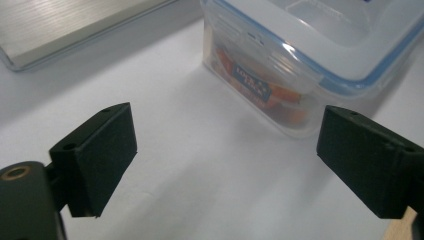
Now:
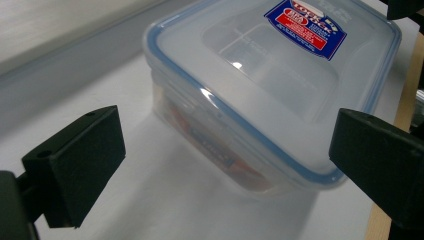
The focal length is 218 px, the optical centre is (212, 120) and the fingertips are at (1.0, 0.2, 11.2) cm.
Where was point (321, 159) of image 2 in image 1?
[354, 73]
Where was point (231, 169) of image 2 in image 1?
[268, 104]
